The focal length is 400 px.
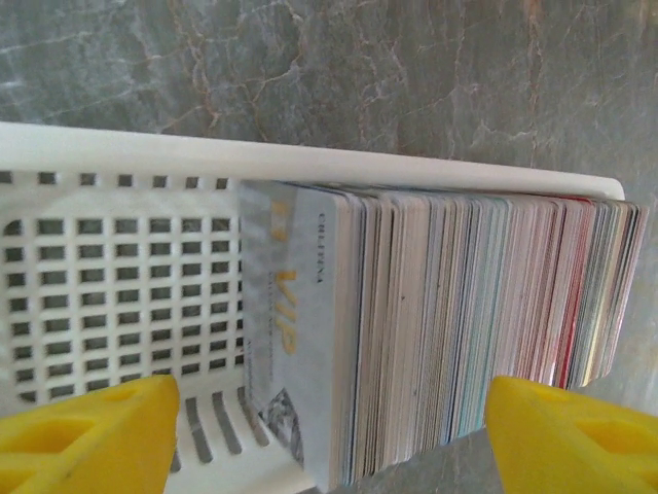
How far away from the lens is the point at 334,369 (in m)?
0.10

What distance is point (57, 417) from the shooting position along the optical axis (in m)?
0.07

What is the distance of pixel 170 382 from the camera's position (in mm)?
89

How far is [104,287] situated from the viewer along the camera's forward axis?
12.3cm

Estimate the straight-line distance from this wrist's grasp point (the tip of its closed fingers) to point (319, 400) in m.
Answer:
0.02

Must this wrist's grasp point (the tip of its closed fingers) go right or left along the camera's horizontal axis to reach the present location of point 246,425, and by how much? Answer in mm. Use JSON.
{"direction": "left", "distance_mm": 30}

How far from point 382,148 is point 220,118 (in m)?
0.07

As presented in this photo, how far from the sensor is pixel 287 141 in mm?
143

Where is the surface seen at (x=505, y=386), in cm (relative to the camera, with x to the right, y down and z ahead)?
(3.6, 3.0, 8.5)

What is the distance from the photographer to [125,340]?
0.13 metres

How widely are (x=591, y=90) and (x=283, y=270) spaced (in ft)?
0.72

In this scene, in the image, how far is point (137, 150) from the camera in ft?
0.28

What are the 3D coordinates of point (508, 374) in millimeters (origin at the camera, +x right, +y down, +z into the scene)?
(64, 48, 146)

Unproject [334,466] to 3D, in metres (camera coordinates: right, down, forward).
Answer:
(0.000, 0.062, 0.111)

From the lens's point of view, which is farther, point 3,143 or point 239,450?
point 239,450

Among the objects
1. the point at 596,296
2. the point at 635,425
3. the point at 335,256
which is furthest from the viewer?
the point at 596,296

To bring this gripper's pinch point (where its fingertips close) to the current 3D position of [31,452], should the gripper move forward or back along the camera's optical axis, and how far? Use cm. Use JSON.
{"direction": "back", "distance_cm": 3.2}

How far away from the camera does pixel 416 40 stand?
161mm

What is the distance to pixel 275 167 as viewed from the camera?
0.10 m

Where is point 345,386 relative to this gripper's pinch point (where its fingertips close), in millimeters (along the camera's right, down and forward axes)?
(3, 2, 12)

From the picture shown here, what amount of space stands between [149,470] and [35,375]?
0.07 meters

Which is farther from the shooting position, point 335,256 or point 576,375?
point 576,375

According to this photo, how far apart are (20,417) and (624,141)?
32.7 cm

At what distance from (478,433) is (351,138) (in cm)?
20.7

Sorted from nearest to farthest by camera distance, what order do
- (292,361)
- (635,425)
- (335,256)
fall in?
(635,425)
(335,256)
(292,361)

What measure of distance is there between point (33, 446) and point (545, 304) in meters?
0.15

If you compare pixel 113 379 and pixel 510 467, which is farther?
pixel 113 379
